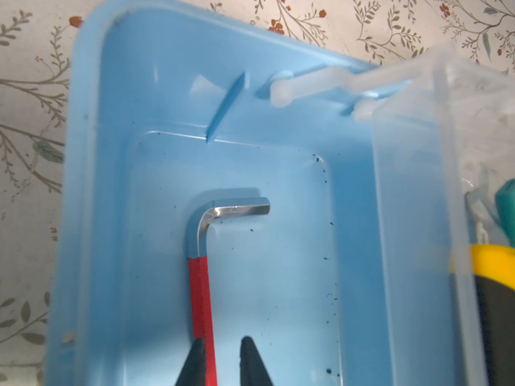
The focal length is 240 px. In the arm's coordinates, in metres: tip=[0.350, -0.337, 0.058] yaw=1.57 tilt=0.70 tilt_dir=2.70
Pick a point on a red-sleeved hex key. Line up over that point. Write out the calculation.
Red-sleeved hex key: at (201, 289)
Going straight down, the gripper lands at: (197, 328)
Gap right in the image ~ 0.002 m
Gap up in the image ~ 0.019 m
Image right, in the arm's axes = (cos(yaw), sin(yaw)) = (cos(1.57), sin(1.57)) = (0.001, 1.000)
Image up, in the arm's axes = (-sin(yaw), cos(yaw)) = (-1.000, 0.001)
Move = gap right * image right + gap up * image up = 0.002 * (0.001, 1.000) + 0.019 * (-1.000, 0.001) = (-0.019, 0.002) m
Goal = tip + move = (0.350, -0.337) + (-0.019, 0.002) = (0.331, -0.335) m
Distance to move = sqrt((-0.019)**2 + 0.002**2) = 0.019 m
Already lined up (within 0.02 m)? 0.019 < 0.02, so yes
